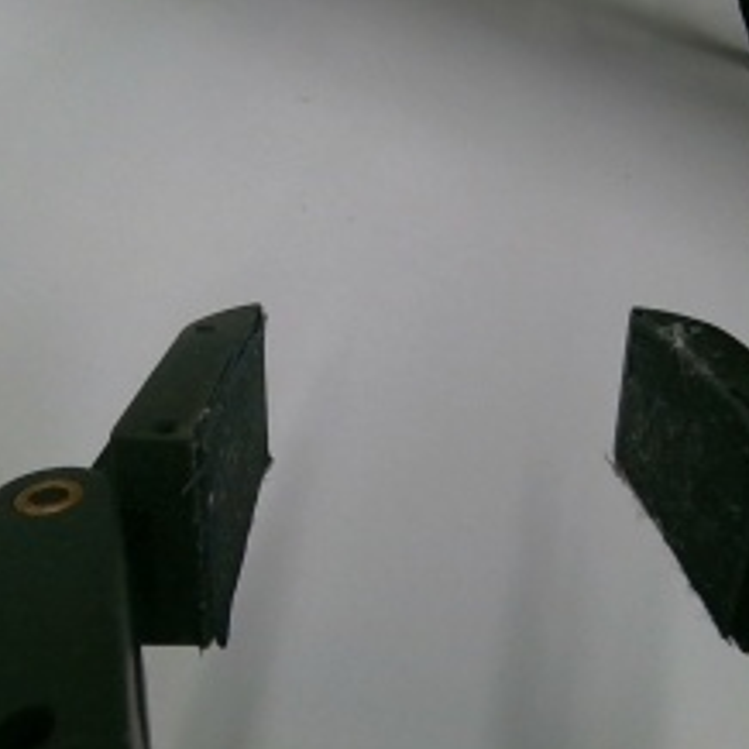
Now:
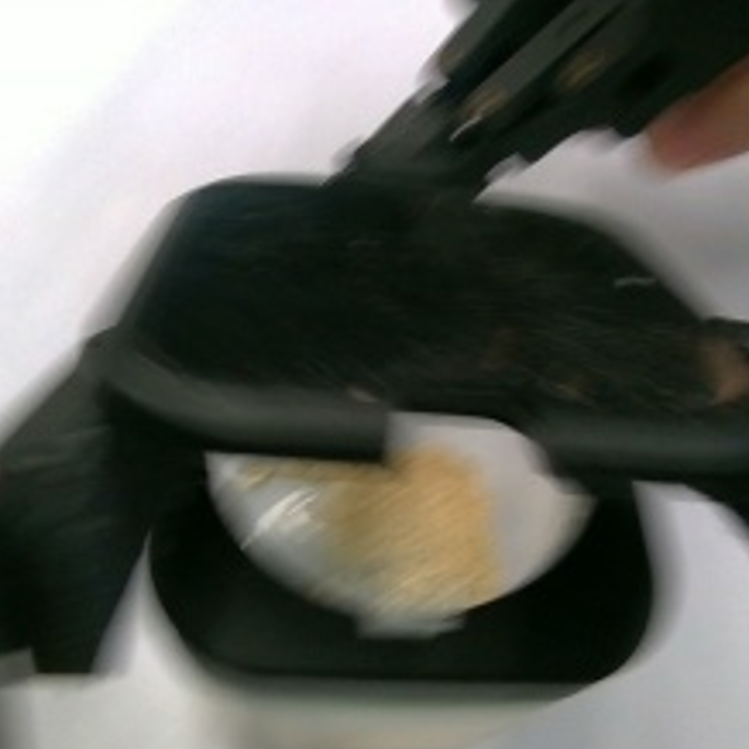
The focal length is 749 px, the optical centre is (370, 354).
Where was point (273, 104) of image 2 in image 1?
out of view
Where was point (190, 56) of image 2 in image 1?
out of view
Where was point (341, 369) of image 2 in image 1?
moved
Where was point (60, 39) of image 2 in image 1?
out of view
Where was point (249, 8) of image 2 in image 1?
out of view
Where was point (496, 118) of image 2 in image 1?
moved
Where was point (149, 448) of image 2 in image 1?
on the gripper
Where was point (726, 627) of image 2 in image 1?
[530, 280]
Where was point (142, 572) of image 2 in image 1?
on the gripper
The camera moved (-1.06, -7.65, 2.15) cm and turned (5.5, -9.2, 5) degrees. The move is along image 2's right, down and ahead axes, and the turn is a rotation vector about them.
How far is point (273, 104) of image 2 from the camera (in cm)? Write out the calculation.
Match in image 1: out of view, so can't triangulate
Depth ≈ 27.7 cm
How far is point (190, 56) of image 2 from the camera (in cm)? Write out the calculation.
Match in image 1: out of view, so can't triangulate
Depth ≈ 28.6 cm
